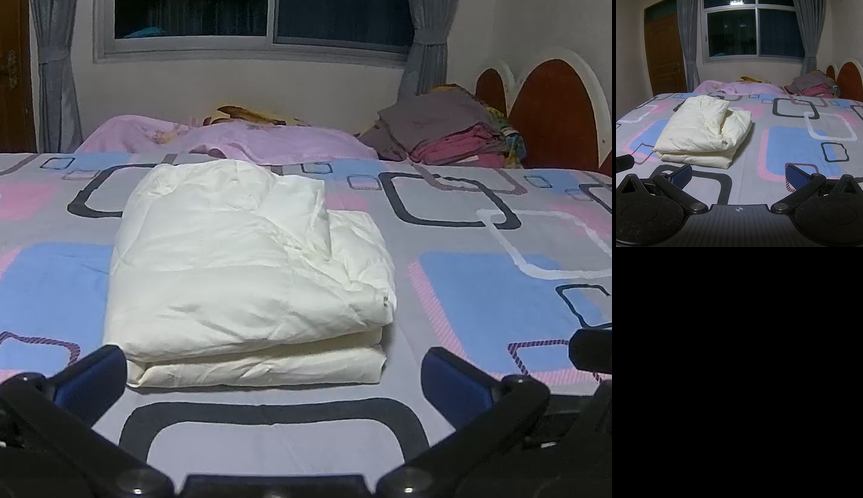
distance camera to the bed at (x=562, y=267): 650 millimeters.
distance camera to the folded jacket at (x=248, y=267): 393 millimeters.
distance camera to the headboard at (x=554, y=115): 1670 millimeters.
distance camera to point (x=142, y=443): 322 millimeters.
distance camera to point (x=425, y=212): 802 millimeters.
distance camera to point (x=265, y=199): 483 millimeters.
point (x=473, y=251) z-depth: 673 millimeters.
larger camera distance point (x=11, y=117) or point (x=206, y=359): Point (x=11, y=117).
